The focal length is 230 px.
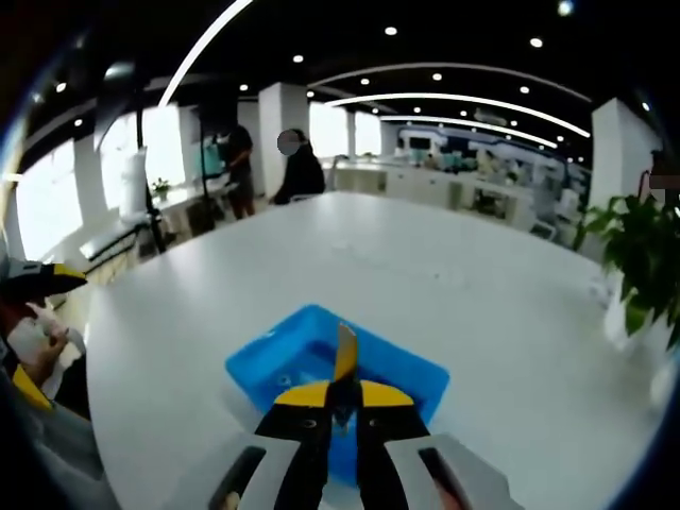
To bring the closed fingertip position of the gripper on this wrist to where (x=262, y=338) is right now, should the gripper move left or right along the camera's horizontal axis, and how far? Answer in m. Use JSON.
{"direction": "left", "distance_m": 0.085}

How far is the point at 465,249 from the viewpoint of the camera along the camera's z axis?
51.0 centimetres

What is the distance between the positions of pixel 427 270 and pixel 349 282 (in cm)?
16.1

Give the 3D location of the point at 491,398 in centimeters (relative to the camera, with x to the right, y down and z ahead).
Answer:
(16.5, 14.4, 17.9)

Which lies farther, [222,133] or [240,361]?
[222,133]

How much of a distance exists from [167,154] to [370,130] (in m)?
4.887

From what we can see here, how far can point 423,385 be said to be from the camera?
7.28 inches

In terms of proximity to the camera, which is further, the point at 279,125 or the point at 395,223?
the point at 279,125

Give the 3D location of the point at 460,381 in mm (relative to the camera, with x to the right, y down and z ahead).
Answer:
(133, 127, 208)

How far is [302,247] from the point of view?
0.526 meters

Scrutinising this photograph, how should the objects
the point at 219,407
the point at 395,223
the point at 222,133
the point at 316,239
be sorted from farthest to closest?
the point at 222,133, the point at 395,223, the point at 316,239, the point at 219,407

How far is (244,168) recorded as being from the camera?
2.077 m

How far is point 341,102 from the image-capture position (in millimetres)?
4083

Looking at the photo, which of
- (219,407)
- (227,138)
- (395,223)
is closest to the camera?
(219,407)

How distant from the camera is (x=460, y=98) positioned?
280.6 centimetres

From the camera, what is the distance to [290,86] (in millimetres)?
2706

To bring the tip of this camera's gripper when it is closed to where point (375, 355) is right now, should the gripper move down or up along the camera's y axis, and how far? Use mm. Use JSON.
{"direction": "down", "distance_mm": 25}

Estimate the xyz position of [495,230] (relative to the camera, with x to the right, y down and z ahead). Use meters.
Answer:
(0.535, -0.140, 0.649)

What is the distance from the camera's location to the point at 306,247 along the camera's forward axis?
1.723 ft

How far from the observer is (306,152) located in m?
1.612

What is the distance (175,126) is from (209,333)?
4444 mm

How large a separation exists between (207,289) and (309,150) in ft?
5.244

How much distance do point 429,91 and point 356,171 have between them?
2440 mm

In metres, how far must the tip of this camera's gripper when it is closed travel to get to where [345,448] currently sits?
0.094

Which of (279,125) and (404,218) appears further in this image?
(279,125)

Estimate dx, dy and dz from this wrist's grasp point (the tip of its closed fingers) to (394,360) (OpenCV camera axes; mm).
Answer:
(46, 26, 75)

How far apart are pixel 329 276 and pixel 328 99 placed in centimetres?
523.7
